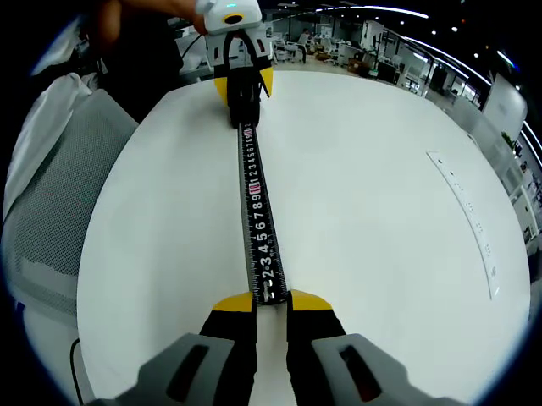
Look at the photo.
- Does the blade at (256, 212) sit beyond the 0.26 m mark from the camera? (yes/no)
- No
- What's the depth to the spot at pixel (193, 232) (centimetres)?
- Approx. 15.7 cm
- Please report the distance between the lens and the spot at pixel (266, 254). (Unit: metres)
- Approx. 0.130 m
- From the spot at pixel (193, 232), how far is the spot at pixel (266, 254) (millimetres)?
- Approx. 77 mm
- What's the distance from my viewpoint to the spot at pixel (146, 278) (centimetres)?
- Approx. 12.9 cm
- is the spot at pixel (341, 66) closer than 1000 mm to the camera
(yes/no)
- No
